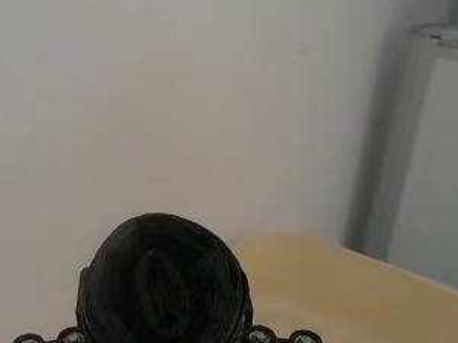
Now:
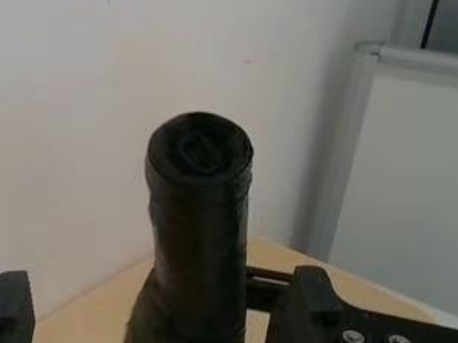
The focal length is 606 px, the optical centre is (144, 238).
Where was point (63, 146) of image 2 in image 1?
[104, 155]
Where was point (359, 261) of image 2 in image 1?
[420, 260]
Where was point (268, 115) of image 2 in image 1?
[320, 110]
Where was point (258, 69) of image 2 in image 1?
[308, 62]
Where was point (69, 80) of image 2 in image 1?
[108, 84]
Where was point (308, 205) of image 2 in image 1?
[363, 202]
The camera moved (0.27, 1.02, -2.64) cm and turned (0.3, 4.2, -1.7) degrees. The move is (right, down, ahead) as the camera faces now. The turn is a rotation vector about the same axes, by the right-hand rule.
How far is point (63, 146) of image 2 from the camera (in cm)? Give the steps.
In image 1: (104, 155)
Lens distortion: small
Without the rotation = (104, 155) rotated by (-0.3, -4.2, 1.7) degrees = (62, 156)
Disparity in y = 156 - 146 = 10 px
Pixels from centre = 156 - 238 = -82 px
Depth = (focal length * move down - pixels from centre * move ahead) / disparity = (606 * 1.02 - (-82) * (-2.64)) / 10 = (618.12 - 216.48) / 10 = 401.64 / 10 = 40.2 cm
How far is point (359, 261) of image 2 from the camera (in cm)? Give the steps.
In image 1: (420, 260)
Lens distortion: small
Without the rotation = (420, 260) rotated by (-0.3, -4.2, 1.7) degrees = (367, 270)
Disparity in y = 270 - 261 = 9 px, too small to triangulate
Estimated depth ≈ 77.5 cm
